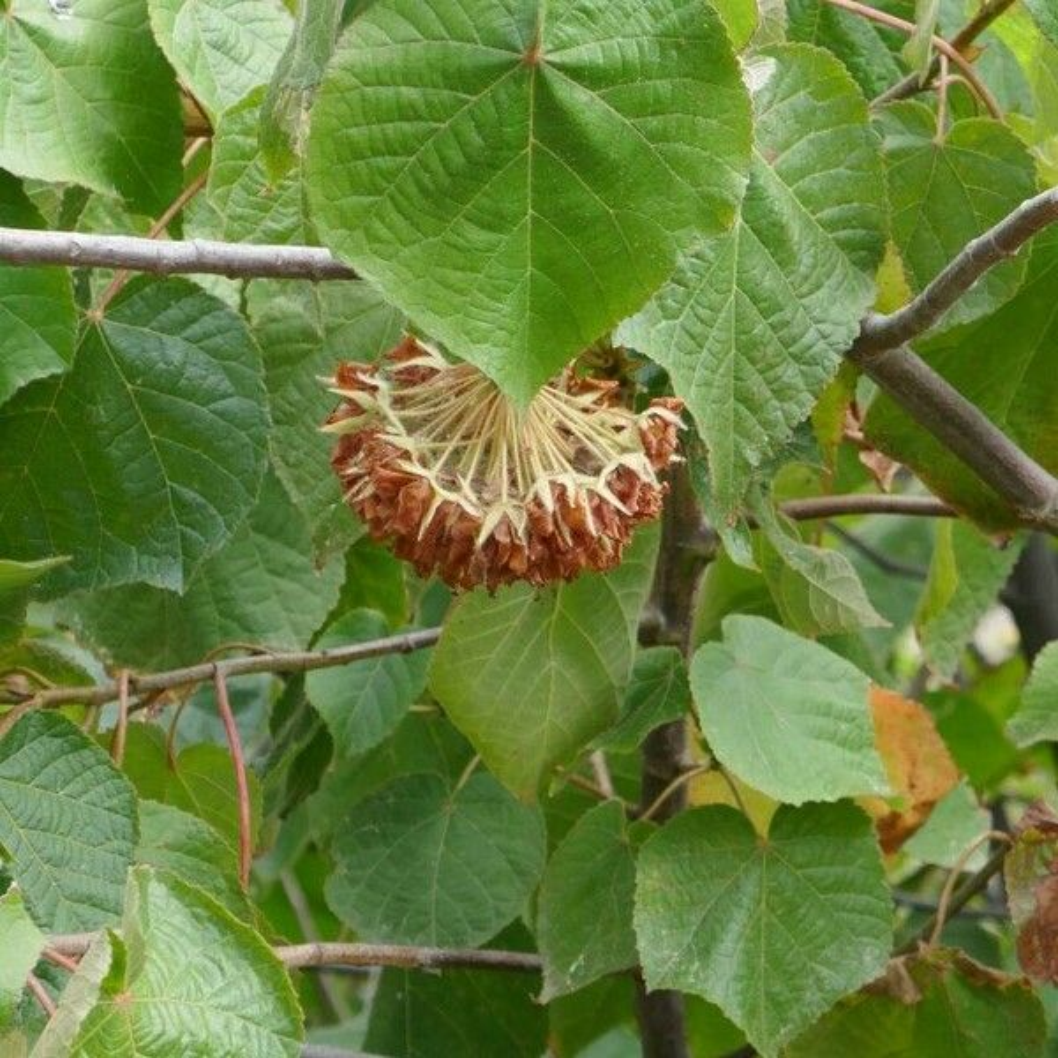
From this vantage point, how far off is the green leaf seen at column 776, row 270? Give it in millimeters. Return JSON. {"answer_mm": 1020}
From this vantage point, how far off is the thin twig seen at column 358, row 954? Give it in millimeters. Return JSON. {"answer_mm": 1081}
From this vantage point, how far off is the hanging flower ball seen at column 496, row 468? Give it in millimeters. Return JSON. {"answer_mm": 981}
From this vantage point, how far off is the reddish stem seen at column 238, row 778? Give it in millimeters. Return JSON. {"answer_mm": 1106}
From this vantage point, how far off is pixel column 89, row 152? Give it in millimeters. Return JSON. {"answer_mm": 1085}
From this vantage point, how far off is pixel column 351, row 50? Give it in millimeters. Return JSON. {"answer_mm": 903}
